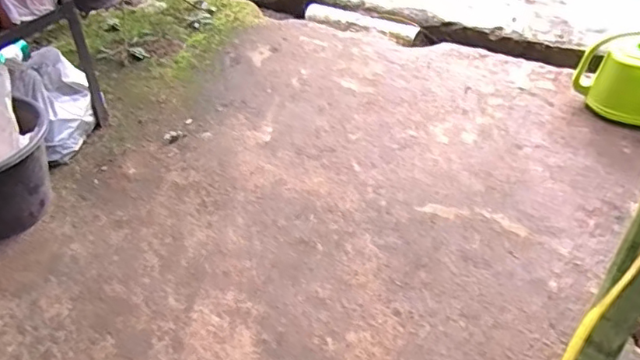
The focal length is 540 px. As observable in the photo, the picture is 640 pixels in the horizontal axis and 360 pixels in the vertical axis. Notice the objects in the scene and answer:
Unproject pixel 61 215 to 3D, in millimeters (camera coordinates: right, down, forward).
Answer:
(-544, 75, 1091)

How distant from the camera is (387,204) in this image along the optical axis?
3.734 feet

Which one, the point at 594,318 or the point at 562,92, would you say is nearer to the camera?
the point at 594,318

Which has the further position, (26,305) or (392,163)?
(392,163)

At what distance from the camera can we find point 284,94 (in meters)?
1.440

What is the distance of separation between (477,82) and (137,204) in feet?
3.028

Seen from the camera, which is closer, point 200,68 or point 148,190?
point 148,190

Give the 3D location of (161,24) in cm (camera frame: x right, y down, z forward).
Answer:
(-53.3, -52.1, 177.9)

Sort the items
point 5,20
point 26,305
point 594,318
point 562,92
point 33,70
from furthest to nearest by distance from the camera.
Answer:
point 562,92 > point 33,70 > point 5,20 > point 26,305 > point 594,318

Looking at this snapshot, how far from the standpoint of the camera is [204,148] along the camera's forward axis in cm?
125.6

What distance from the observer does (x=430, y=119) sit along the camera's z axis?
1350 millimetres

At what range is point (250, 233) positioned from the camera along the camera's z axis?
1.064 meters

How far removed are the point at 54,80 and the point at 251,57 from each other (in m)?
0.564

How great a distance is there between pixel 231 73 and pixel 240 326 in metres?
0.839

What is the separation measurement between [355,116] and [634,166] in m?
0.603

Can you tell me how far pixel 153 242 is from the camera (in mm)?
1044

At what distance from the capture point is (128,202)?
1.136m

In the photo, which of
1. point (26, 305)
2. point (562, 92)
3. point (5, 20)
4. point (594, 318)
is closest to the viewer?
point (594, 318)

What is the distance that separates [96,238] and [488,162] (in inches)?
33.86

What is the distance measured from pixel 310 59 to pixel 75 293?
0.942 metres

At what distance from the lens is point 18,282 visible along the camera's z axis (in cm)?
96.8

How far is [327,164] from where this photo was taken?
1.226 metres

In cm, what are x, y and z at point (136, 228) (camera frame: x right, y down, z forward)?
(-37.3, 9.8, 107.1)
